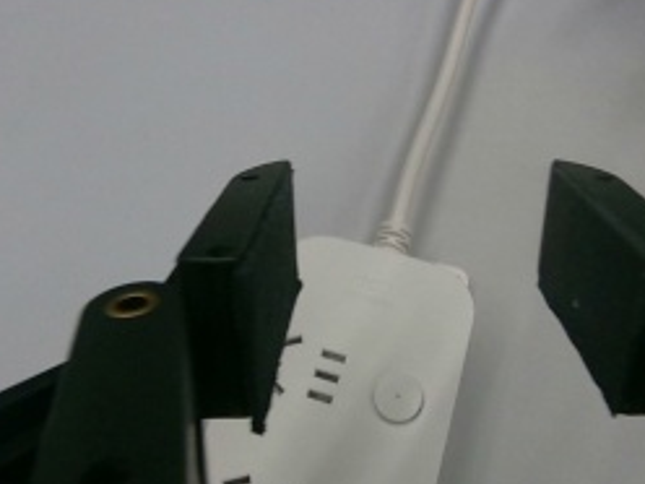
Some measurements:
Q1. Judging from the image, how far is the point at column 591, row 477 from the point at column 474, row 3?
A. 16.2 inches B. 8.8 inches C. 29.8 inches D. 55.0 inches
A1. B.

Q2. Judging from the image, how far is the point at column 516, row 204 from the point at column 381, row 396?
A. 8.8 inches B. 17.9 inches C. 4.3 inches
A2. C.

Q3. Judging from the image, how far is the point at column 607, row 167 from the point at column 297, row 469?
A. 7.0 inches B. 4.6 inches
A3. A.

Q4. Does the point at column 474, row 3 or the point at column 381, row 396 sit farther from the camera?
A. the point at column 381, row 396 B. the point at column 474, row 3
A4. B.

